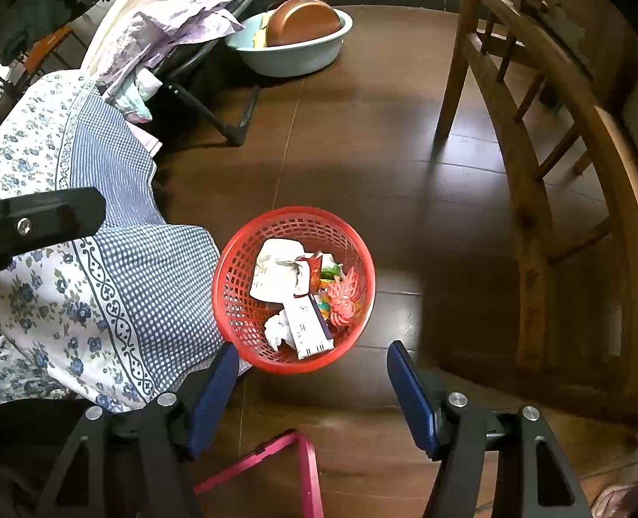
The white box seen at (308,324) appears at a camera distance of 12.8 in.
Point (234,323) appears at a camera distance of 13.2 in.
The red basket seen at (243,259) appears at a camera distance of 14.4 in.
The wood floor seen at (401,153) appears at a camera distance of 21.9 in.
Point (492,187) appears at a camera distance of 19.6 in.
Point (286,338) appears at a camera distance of 13.7 in.
